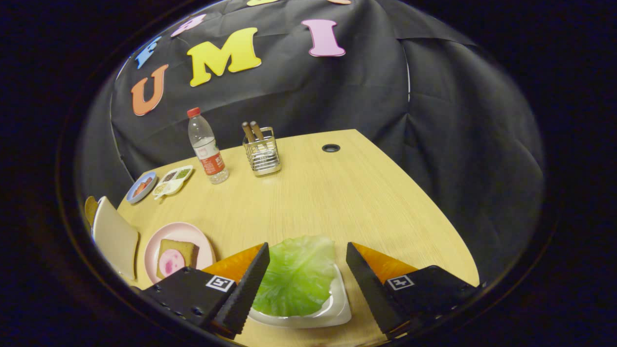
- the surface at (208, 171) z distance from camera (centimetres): 36
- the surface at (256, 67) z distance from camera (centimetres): 50
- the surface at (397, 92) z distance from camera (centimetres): 60
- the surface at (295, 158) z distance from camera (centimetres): 46
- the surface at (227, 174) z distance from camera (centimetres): 41
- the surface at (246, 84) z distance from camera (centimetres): 55
